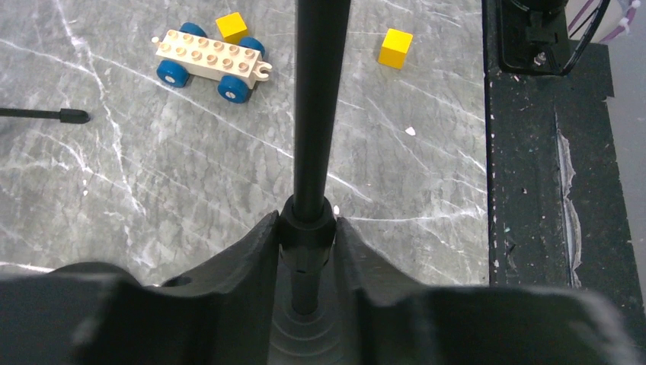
Q1. Is the toy car seen at (212, 59) left or right of the gripper, and by how much? Measure in millimeters. Answer in a sentence.
A1. The side offset from the fingertips to the toy car seen at (212, 59) works out to 99 mm left.

Q2. Report the distance the toy car seen at (212, 59) lies ahead of the fingertips along the gripper's heading. Measure in millimeters. Answer in a sentence.
A2. The along-axis distance from the fingertips to the toy car seen at (212, 59) works out to 202 mm.

